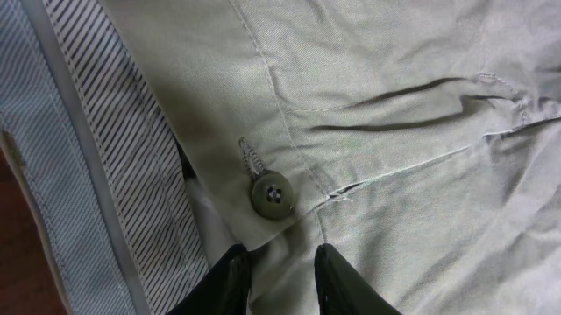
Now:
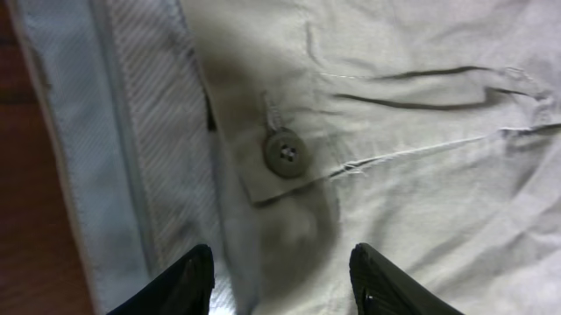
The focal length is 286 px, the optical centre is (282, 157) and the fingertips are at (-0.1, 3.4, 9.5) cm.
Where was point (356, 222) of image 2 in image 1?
[345, 248]
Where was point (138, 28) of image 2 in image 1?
[105, 95]
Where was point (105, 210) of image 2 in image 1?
[93, 273]
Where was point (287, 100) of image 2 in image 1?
[265, 142]
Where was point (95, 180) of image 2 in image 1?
[78, 246]
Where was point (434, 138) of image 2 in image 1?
[418, 155]
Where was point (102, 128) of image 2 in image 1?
[78, 194]
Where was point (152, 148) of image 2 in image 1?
[130, 206]
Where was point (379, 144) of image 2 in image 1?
[362, 169]
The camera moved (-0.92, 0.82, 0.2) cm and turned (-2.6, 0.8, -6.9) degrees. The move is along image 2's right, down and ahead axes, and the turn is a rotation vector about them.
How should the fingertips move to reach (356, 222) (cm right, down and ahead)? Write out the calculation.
Same point in image 1: (345, 248)
Lens distortion: small
Without the rotation = (345, 248) rotated by (2.6, -0.8, 6.9) degrees = (330, 240)
Shift in x = 330 - 356 = -26 px
Pixels from centre = 330 - 282 = 48 px
Depth = (focal length * move right - pixels from centre * move ahead) / shift = (286 * (-0.92) - 48 * 0.2) / (-26) = (-263.12 - 9.6) / (-26) = -272.72 / (-26) = 10.5 cm
Right of the camera = (x - centre x) * depth / focal length = (356 - 282) * 10.5 / 286 = 2.7 cm
Down from the camera = (y - centre y) * depth / focal length = (222 - 157) * 10.5 / 286 = 2.4 cm
From the fingertips = (right, down, depth) - fingertips = (2.7, 2.4, 10.5) - (-0.1, 3.4, 9.5) = (2.8, -1.0, 1.0) cm
If I closed now, would that point be between the fingertips? maybe
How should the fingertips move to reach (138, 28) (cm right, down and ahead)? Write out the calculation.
Same point in image 1: (105, 95)
Lens distortion: small
Without the rotation = (105, 95) rotated by (2.6, -0.8, 6.9) degrees = (107, 59)
Shift in x = 107 - 138 = -31 px
Pixels from centre = 107 - 282 = -175 px
Depth = (focal length * move right - pixels from centre * move ahead) / shift = (286 * (-0.92) - (-175) * 0.2) / (-31) = (-263.12 - (-35)) / (-31) = -228.12 / (-31) = 7.4 cm
Right of the camera = (x - centre x) * depth / focal length = (138 - 282) * 7.4 / 286 = -3.7 cm
Down from the camera = (y - centre y) * depth / focal length = (28 - 157) * 7.4 / 286 = -3.3 cm
From the fingertips = (right, down, depth) - fingertips = (-3.7, -3.3, 7.4) - (-0.1, 3.4, 9.5) = (-3.6, -6.7, -2.1) cm
If I closed now, would that point be between the fingertips? no
